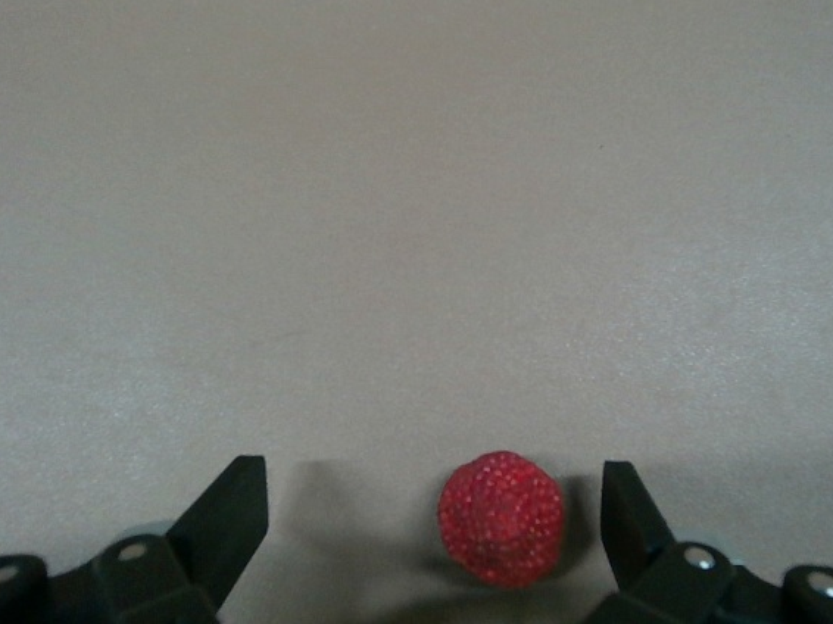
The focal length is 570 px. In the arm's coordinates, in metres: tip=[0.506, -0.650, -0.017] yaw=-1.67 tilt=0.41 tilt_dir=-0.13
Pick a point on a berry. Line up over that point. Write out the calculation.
Berry: pixel (501, 512)
Where the gripper would land: (435, 492)
Error right in the picture ≈ 0.017 m
Error up in the picture ≈ -0.003 m
Picture right, in the arm's axes = (cos(yaw), sin(yaw)) = (cos(-1.67), sin(-1.67)) = (-0.099, -0.995)
Picture up, in the arm's axes = (-sin(yaw), cos(yaw)) = (0.995, -0.099)
Move = error right × picture right + error up × picture up = 0.017 × (-0.099, -0.995) + (-0.003) × (0.995, -0.099) = (-0.005, -0.017) m
Goal = tip + move = (0.506, -0.650) + (-0.005, -0.017) = (0.501, -0.667) m
Distance to move = √((-0.005)² + (-0.017)²) = 0.018 m
Lined up before moving (within 0.02 m)? 0.018 < 0.02, so yes
